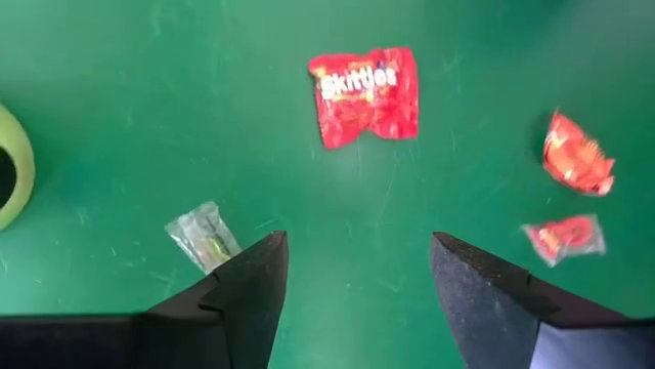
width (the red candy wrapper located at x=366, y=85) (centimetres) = 5.5
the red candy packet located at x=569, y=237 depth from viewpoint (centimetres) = 27.8
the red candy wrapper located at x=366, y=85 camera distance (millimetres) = 245
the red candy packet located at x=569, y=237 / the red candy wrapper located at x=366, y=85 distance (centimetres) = 21.4
